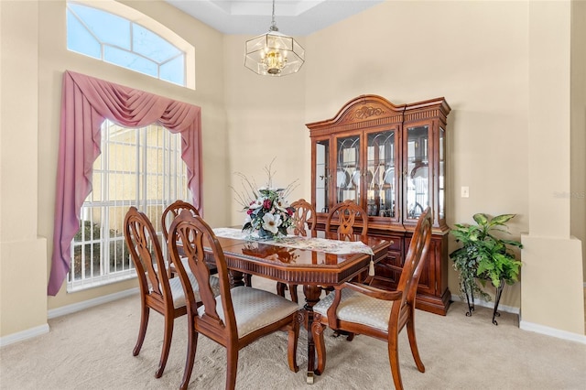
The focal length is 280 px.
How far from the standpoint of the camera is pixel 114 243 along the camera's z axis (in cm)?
323

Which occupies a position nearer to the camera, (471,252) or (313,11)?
(471,252)

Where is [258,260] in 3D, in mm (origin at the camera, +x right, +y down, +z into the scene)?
(-200, 382, 1646)

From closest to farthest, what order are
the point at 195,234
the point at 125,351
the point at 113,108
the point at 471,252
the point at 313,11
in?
1. the point at 195,234
2. the point at 125,351
3. the point at 471,252
4. the point at 113,108
5. the point at 313,11

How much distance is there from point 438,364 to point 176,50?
453 cm

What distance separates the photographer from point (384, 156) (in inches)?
124

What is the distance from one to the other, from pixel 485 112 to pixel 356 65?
5.59ft

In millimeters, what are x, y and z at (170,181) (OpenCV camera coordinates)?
(-1604, -174, 3705)

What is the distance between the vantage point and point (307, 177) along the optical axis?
13.9 feet

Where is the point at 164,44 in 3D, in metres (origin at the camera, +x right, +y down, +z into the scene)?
(-1.72, -2.01, 3.77)

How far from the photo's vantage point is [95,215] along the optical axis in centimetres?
305

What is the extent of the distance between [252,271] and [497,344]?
197 centimetres

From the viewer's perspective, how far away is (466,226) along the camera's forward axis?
2.86m

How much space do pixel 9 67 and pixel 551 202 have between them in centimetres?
449

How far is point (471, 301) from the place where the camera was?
2.90m

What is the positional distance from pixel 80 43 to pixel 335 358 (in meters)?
3.82

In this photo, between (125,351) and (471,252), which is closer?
(125,351)

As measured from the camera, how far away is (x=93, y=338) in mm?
2252

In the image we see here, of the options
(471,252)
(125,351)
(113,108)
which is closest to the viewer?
(125,351)

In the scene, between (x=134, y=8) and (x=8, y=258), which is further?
(x=134, y=8)

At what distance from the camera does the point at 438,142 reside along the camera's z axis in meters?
2.76

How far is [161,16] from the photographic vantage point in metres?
3.54

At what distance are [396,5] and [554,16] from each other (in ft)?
5.48
